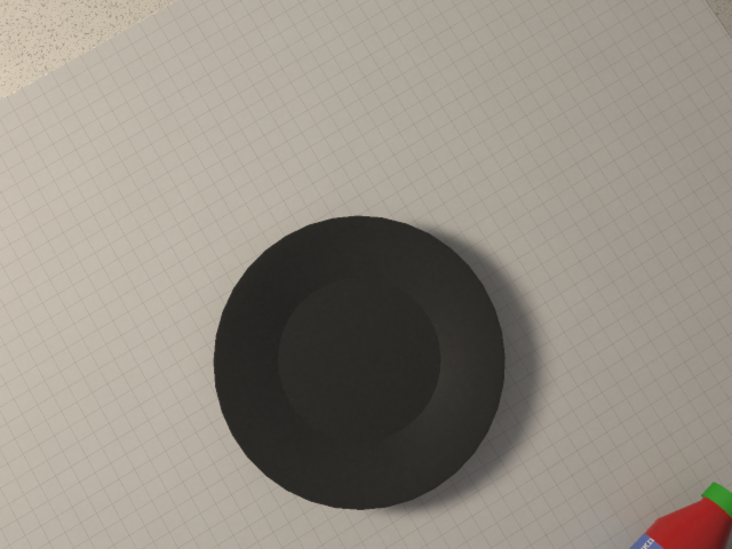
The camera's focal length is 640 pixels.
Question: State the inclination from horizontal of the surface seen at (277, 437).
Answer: 15 degrees

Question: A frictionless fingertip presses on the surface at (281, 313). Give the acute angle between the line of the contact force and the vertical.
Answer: 20 degrees

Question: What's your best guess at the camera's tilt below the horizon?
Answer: 84 degrees

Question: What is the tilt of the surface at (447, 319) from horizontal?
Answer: 20 degrees

